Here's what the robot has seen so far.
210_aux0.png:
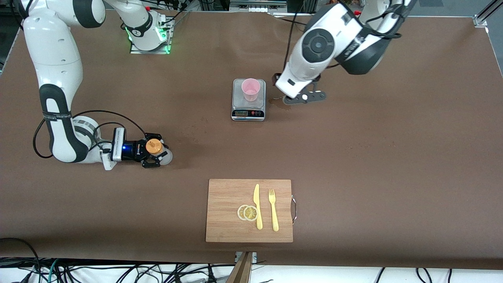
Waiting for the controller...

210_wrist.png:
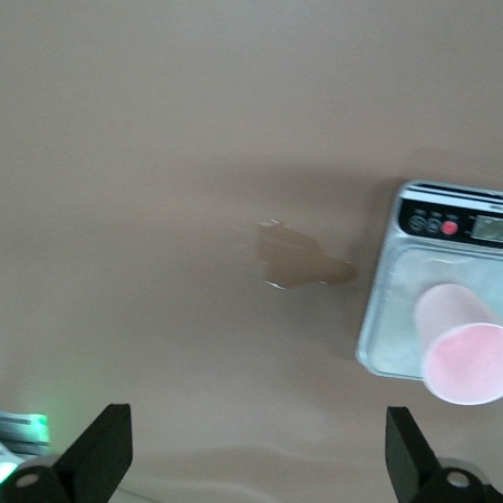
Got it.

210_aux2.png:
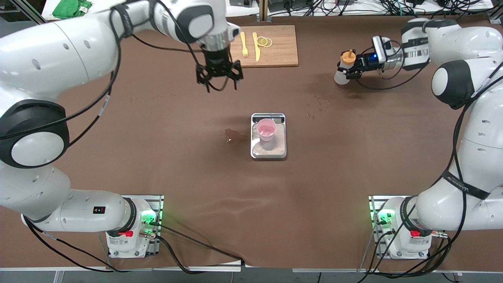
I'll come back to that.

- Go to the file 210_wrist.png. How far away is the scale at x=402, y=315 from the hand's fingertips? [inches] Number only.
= 10.7
